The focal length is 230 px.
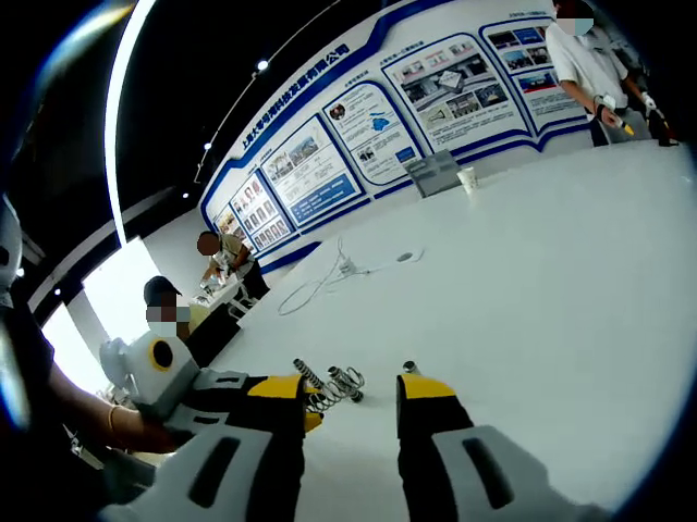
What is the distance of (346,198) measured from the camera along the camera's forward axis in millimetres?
2512

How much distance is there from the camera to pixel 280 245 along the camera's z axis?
3473 mm

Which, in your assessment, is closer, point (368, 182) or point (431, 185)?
point (431, 185)

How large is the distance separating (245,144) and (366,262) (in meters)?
3.056

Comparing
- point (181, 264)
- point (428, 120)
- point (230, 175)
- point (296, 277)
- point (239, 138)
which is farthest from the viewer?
point (181, 264)

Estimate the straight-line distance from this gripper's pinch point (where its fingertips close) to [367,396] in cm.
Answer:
14.7

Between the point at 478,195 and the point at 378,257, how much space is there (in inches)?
16.27

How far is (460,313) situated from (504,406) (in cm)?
15.3

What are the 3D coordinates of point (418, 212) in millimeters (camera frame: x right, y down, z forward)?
(255, -218, 841)

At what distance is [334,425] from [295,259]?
11.177ft

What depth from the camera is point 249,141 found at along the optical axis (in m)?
2.568

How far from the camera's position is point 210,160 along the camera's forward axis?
307.9 cm

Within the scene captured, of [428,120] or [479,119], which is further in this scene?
[428,120]

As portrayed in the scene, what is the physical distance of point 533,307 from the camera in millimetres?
209

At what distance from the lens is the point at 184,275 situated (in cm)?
367.1

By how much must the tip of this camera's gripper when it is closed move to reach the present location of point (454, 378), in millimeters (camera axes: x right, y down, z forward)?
(102, 52, 76)

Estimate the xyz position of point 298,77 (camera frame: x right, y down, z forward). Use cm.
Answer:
(-59.1, -210.5, 180.8)

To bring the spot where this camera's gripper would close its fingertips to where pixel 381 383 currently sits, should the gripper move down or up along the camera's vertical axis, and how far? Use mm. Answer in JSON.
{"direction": "down", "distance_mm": 76}

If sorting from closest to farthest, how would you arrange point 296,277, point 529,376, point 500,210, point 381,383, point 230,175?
point 529,376
point 381,383
point 500,210
point 296,277
point 230,175

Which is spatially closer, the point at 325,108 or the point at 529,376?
the point at 529,376

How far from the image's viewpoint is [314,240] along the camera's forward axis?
310.6 cm

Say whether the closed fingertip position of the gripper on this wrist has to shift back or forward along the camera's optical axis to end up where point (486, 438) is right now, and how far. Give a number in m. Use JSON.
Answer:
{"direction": "back", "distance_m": 0.075}

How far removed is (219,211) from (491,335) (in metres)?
4.572

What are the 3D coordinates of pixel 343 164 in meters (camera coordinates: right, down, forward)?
(-0.098, -1.120, 2.277)

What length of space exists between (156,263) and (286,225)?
2.907 meters

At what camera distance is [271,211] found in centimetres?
312.5

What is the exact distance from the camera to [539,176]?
0.512m
